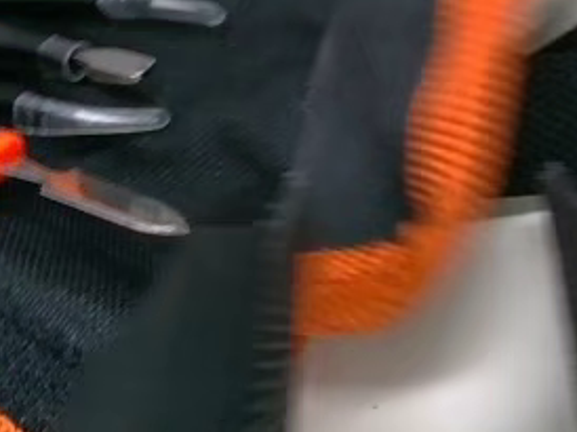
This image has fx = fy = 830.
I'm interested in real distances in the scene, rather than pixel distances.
[INFO] range the spot at pixel <47, 241> to the spot at pixel <97, 161>: 0.7 inches
[INFO] the spot at pixel <432, 369> range from camera: 4.2 inches
[INFO] camera depth of the spot at pixel <563, 119>: 4.2 inches
